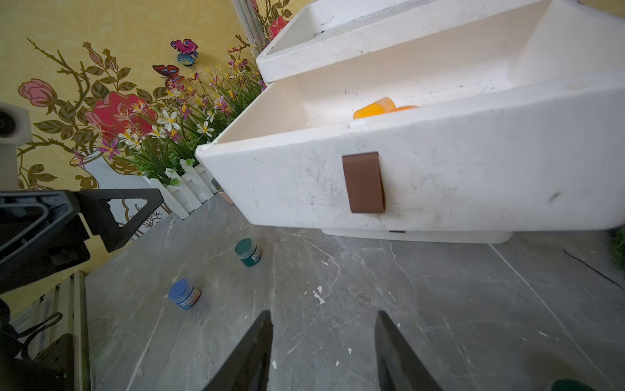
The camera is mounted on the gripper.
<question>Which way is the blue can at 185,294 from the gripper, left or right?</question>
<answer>Left</answer>
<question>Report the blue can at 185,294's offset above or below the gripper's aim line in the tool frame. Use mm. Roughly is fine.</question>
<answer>183 millimeters down</answer>
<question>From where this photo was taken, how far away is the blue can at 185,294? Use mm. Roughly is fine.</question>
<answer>331 millimeters</answer>
